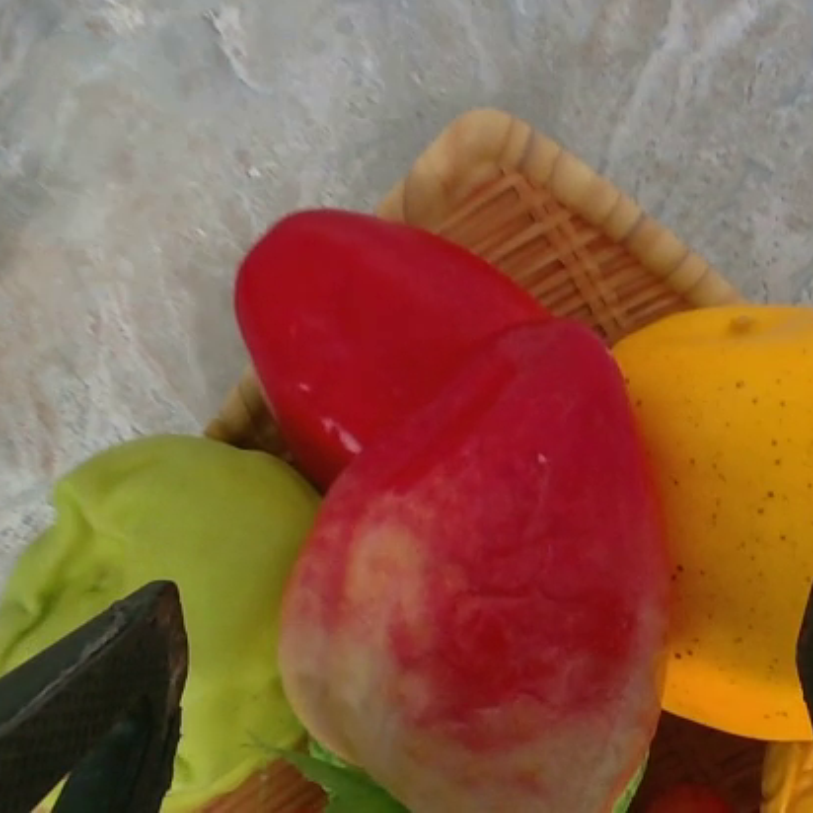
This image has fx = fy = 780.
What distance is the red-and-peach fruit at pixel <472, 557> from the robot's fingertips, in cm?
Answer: About 0.8 centimetres straight-line.
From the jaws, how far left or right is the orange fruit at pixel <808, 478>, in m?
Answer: 0.049 metres to the right or so.
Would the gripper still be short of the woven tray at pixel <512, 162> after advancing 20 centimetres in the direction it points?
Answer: no
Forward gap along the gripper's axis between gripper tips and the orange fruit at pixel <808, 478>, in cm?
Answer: About 2.9 centimetres, forward only.
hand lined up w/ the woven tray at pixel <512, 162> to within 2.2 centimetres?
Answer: no
